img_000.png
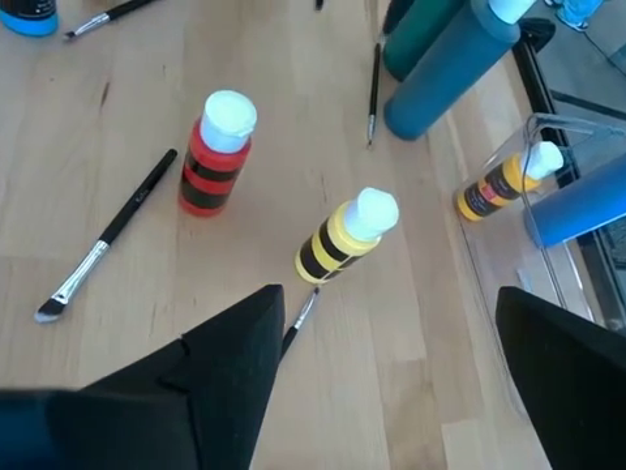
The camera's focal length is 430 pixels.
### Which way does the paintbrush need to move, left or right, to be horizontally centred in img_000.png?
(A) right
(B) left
A

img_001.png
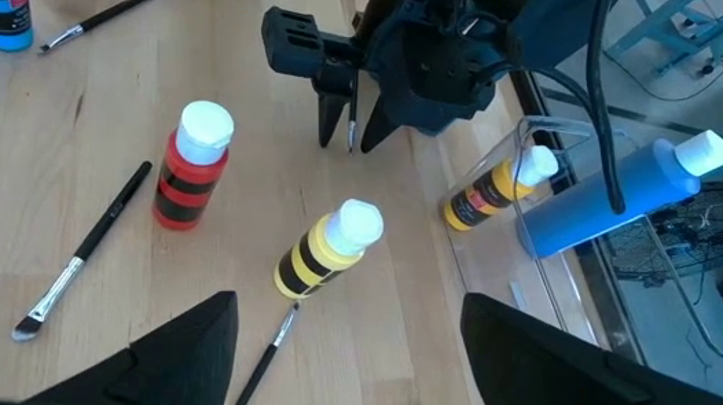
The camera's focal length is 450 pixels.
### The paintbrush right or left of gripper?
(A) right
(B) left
B

